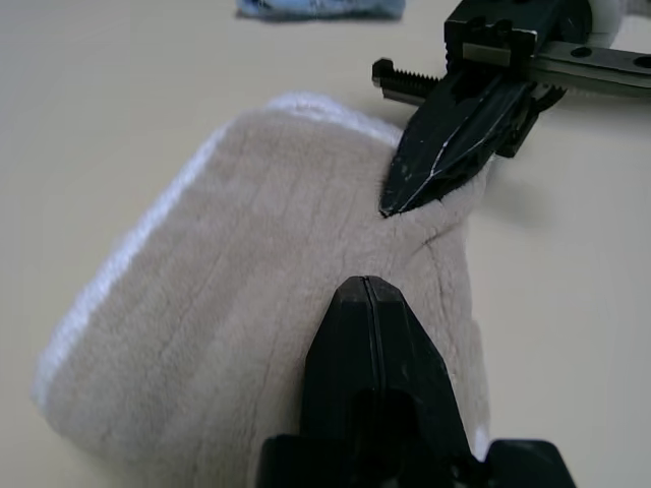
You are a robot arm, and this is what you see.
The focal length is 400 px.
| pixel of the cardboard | No cardboard in view. |
